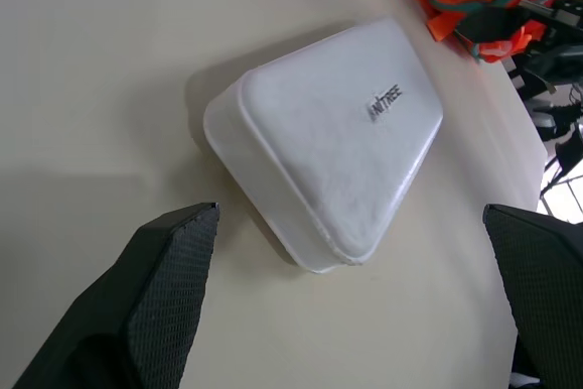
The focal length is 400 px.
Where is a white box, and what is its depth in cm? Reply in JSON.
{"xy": [325, 130], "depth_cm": 14.2}
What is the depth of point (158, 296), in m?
0.067
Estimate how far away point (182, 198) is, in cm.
13.0
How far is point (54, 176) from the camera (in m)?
0.104
